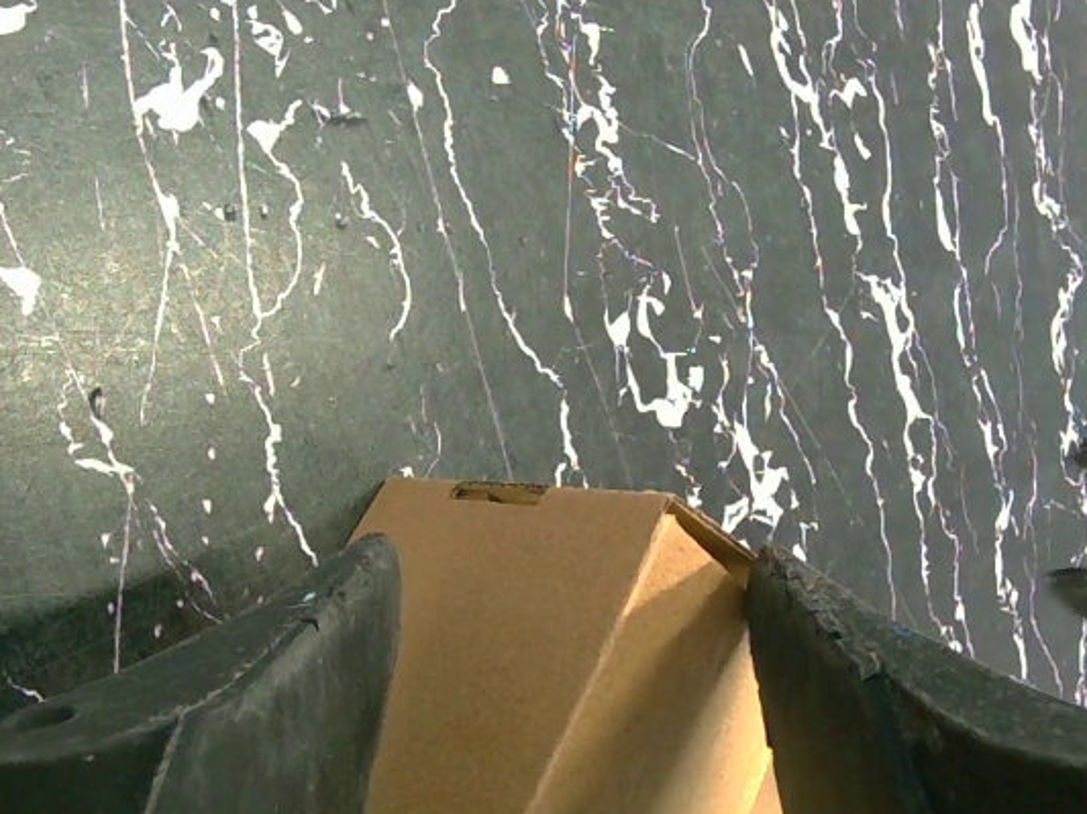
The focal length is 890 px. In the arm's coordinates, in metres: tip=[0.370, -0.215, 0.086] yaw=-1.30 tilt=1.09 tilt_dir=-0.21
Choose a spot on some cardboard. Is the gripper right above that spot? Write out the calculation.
Cardboard: at (572, 800)
Spot straight below the gripper: (569, 558)
Error right in the image ≈ -0.013 m
Error up in the image ≈ -0.034 m
Image right, in the arm's axes = (cos(yaw), sin(yaw)) = (cos(-1.30), sin(-1.30)) = (0.267, -0.964)
Image up, in the arm's axes = (-sin(yaw), cos(yaw)) = (0.964, 0.267)
Move = error right · image right + error up · image up = -0.013 · (0.267, -0.964) + (-0.034) · (0.964, 0.267) = (-0.036, 0.003) m
Target = tip + move = (0.370, -0.215) + (-0.036, 0.003) = (0.334, -0.212) m
Length of the move = √((-0.036)² + 0.003²) = 0.036 m
Lined up (within 0.02 m)? 0.036 ≥ 0.02, so no
